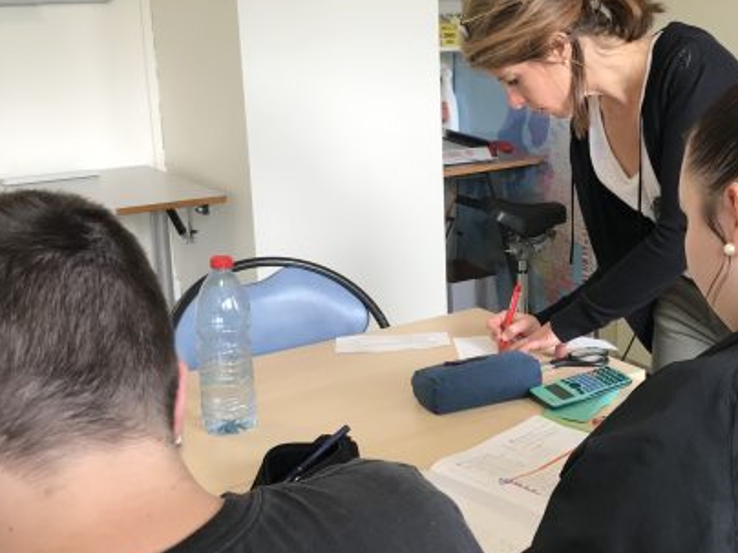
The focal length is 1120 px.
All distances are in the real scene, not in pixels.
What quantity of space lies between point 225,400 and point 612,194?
0.95 m

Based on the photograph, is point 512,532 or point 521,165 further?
point 521,165

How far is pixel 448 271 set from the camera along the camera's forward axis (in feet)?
14.9

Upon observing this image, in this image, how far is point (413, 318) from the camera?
12.3 ft

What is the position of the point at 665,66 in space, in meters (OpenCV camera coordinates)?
(0.57, -0.41, 2.13)

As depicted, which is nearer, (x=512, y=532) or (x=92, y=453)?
(x=92, y=453)

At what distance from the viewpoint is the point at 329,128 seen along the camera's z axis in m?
3.41

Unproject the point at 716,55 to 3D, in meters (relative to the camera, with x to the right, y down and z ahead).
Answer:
(0.68, -0.43, 2.14)

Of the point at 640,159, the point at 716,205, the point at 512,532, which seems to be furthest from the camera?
the point at 640,159

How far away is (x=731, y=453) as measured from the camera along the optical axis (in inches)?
35.7

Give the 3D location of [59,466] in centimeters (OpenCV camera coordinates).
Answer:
(-22, 14, 83)

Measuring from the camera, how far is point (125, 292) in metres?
0.89

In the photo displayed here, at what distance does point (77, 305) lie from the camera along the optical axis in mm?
862

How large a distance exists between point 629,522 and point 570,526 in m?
0.09

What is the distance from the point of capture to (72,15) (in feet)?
12.5

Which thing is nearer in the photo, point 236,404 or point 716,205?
point 716,205

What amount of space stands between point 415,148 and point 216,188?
63 centimetres

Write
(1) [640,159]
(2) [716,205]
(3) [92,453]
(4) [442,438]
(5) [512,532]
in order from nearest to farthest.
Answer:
1. (3) [92,453]
2. (2) [716,205]
3. (5) [512,532]
4. (4) [442,438]
5. (1) [640,159]

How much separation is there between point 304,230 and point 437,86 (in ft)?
2.08

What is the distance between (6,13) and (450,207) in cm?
170

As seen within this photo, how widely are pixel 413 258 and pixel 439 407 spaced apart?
1.81 metres

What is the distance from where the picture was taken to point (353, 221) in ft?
11.6

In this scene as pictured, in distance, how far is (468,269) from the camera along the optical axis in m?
4.55
